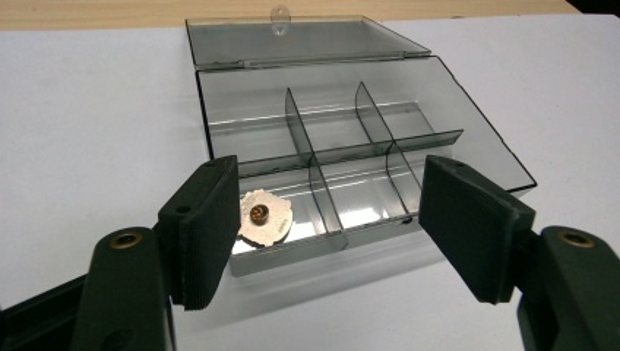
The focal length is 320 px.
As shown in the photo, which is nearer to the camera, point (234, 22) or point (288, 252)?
point (288, 252)

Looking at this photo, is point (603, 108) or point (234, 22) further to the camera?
point (603, 108)

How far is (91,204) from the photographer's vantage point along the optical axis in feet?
0.596

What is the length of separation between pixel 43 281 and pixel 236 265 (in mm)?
99

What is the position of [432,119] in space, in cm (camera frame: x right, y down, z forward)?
(10.3, -4.6, 26.3)

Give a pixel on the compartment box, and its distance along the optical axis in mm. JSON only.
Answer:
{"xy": [351, 146], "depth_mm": 207}

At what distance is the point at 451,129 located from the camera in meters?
0.244

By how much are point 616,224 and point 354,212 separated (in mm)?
210

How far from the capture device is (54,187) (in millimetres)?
183

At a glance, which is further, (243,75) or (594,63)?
(594,63)

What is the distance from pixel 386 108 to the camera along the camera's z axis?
0.880ft

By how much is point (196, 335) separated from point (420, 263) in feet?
0.438

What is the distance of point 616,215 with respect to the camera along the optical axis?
9.71 inches

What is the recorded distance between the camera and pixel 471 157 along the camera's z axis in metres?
0.229

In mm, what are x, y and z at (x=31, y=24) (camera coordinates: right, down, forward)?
(-236, -129, 268)

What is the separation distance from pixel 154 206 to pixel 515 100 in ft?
1.088

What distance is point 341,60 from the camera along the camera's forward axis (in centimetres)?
23.1

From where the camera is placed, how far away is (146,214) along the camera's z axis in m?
0.184
